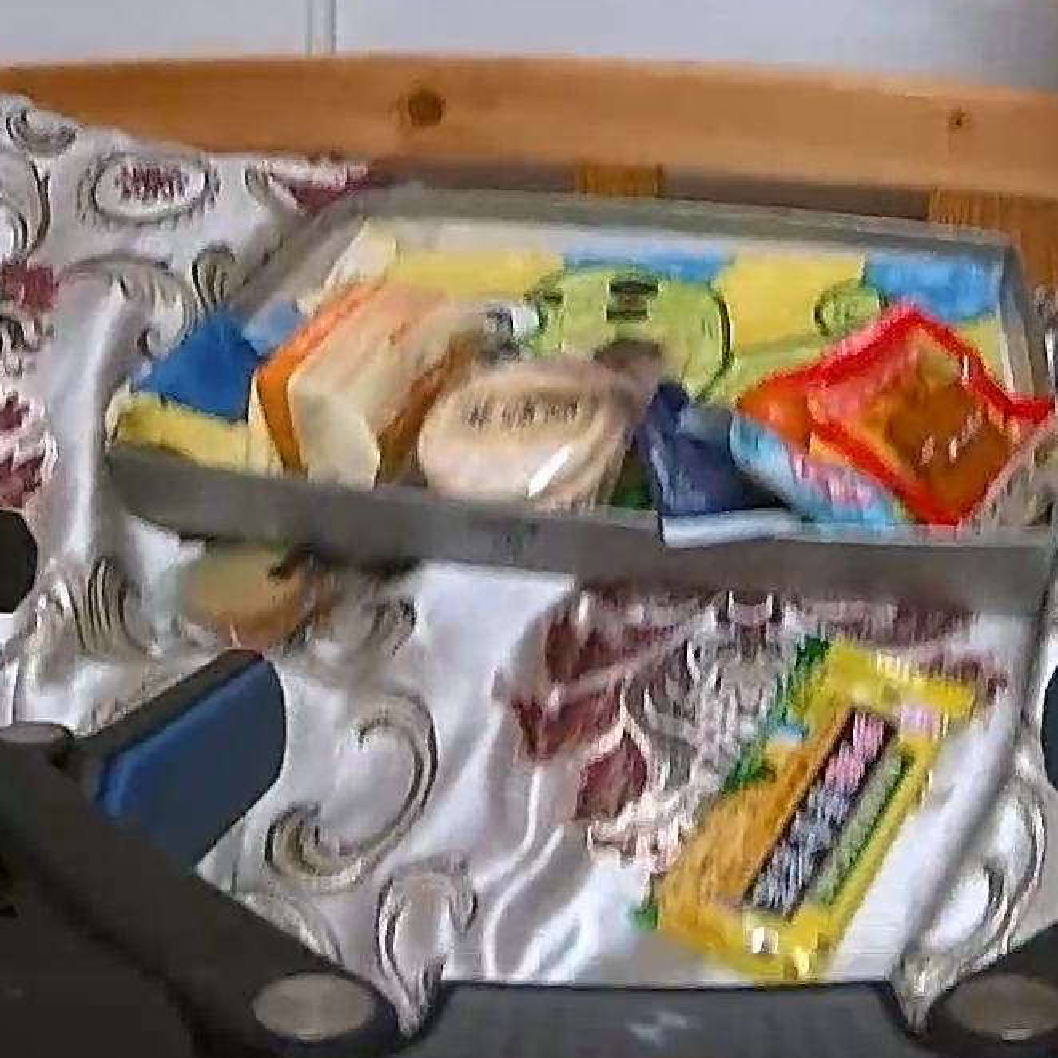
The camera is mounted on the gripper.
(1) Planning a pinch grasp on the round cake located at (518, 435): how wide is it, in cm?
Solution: Best guess: 8.1 centimeters.
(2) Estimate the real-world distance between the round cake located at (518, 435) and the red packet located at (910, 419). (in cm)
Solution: It's about 15.3 centimeters.
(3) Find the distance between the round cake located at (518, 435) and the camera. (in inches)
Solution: The depth is 16.4 inches.
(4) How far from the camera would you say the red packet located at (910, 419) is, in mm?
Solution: Approximately 458 millimeters.
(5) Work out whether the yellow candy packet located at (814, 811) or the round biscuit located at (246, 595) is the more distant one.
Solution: The round biscuit is more distant.
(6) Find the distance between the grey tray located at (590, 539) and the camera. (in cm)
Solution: It's 38.6 centimeters away.
